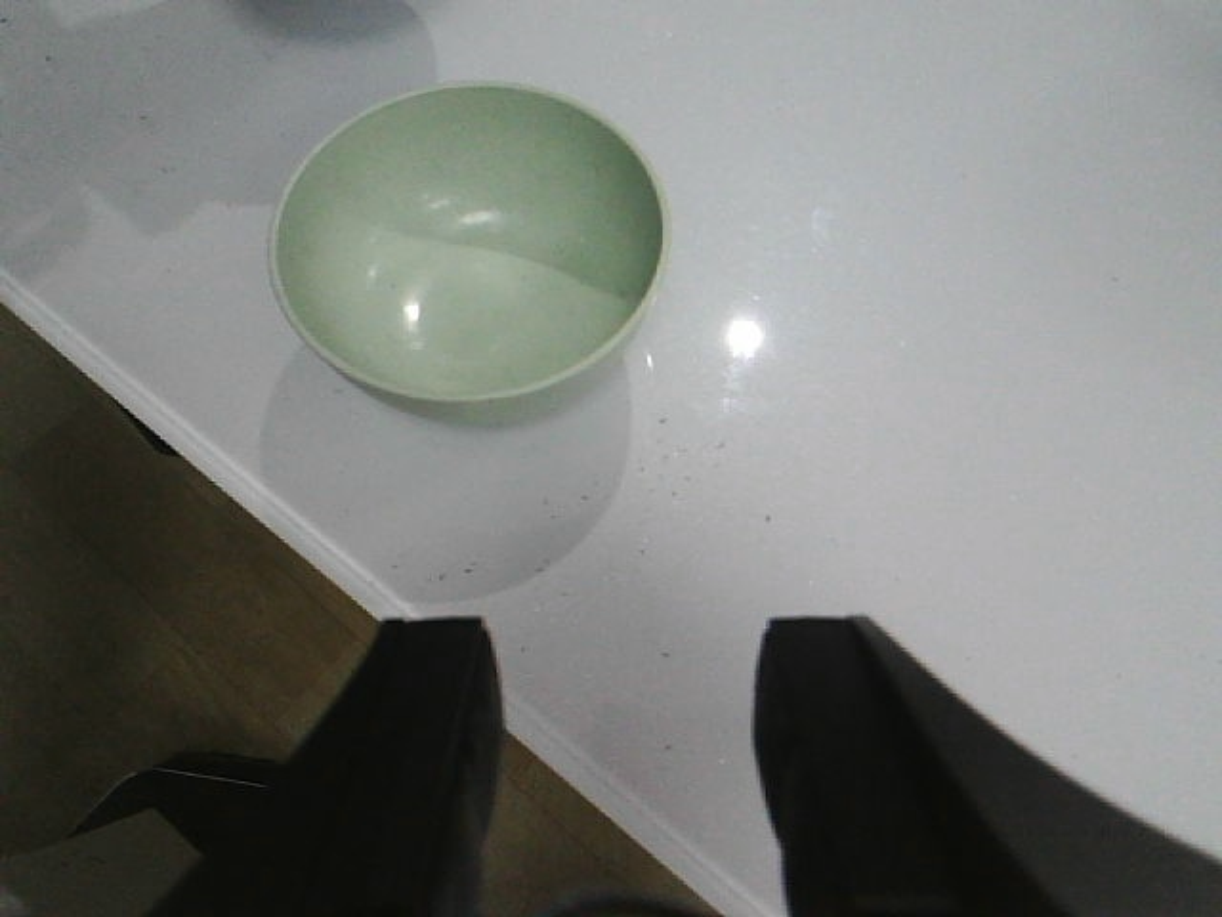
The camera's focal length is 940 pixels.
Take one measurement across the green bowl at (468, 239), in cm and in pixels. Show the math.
Real size ≈ 12.7 cm
Opposite edges: (272, 242), (665, 242)
Size in the image = 665 − 272 = 393 px
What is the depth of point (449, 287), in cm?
35.9
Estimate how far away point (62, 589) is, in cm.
118.4
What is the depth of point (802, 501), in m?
0.34
